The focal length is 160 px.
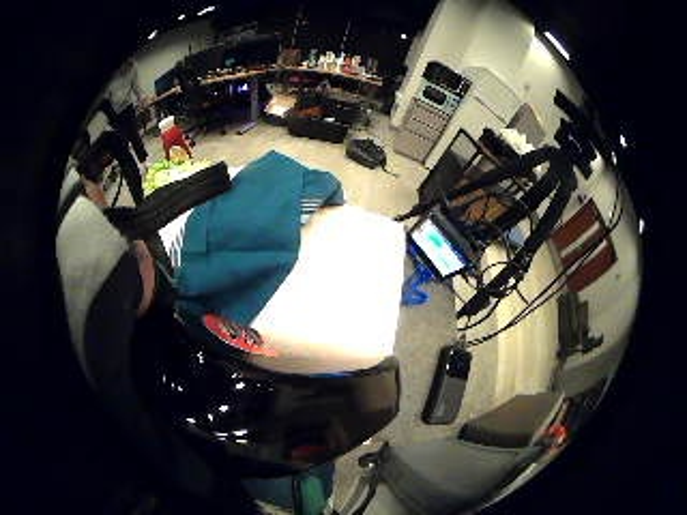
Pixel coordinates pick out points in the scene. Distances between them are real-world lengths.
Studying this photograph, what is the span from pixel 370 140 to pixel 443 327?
68.90 inches

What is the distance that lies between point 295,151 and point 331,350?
1637 millimetres

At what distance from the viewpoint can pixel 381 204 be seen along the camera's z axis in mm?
1180

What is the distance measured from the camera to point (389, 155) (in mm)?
1657

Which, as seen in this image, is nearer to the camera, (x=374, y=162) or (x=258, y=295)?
(x=258, y=295)

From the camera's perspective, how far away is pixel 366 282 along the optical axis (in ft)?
0.91

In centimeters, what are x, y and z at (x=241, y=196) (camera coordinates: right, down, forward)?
(-18.0, -8.7, 23.4)

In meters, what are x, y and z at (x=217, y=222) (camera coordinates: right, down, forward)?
(-0.205, -0.041, 0.208)

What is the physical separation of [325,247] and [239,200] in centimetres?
17.1

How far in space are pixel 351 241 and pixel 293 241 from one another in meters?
0.11

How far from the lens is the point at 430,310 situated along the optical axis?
0.935ft

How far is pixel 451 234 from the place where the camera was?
0.825 feet

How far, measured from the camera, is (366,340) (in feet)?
0.76

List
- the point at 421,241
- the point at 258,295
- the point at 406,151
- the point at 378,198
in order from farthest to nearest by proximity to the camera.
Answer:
the point at 406,151
the point at 378,198
the point at 421,241
the point at 258,295

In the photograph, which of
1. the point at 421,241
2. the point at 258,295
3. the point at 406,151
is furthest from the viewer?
the point at 406,151

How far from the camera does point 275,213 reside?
245mm

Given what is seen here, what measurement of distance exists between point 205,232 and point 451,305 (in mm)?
481

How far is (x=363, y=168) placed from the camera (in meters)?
1.39

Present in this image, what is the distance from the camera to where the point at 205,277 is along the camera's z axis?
0.16 m

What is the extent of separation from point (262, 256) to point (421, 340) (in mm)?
306

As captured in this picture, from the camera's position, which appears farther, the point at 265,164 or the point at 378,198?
the point at 378,198

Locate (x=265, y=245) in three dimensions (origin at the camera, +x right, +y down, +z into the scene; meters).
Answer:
(-0.133, -0.004, 0.241)

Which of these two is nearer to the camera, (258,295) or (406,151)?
(258,295)
